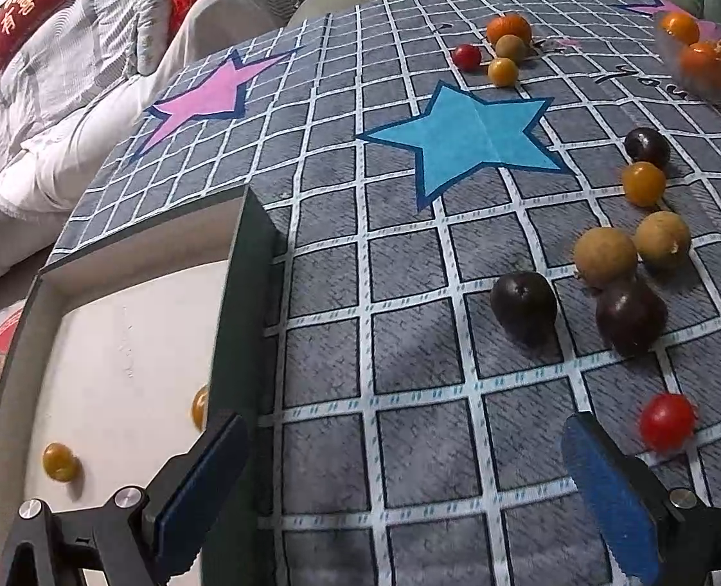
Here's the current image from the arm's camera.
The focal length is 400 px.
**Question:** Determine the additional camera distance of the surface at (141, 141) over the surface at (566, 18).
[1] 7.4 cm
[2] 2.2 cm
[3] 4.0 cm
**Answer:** [1] 7.4 cm

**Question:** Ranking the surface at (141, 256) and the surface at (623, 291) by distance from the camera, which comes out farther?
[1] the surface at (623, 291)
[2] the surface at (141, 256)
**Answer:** [2] the surface at (141, 256)

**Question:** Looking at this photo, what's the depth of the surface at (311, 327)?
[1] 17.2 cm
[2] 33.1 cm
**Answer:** [1] 17.2 cm

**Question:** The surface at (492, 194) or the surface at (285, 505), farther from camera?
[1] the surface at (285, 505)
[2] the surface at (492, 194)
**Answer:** [2] the surface at (492, 194)

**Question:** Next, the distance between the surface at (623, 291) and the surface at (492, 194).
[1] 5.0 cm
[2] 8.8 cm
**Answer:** [2] 8.8 cm

